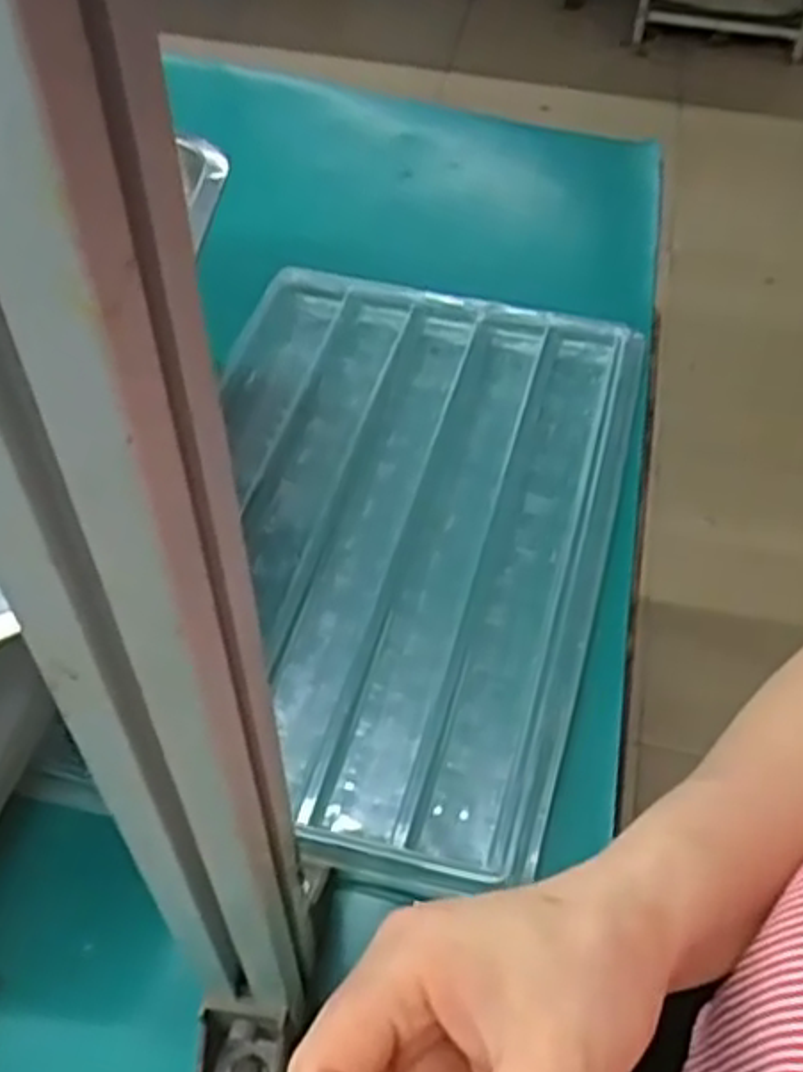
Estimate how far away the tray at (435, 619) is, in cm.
49.5
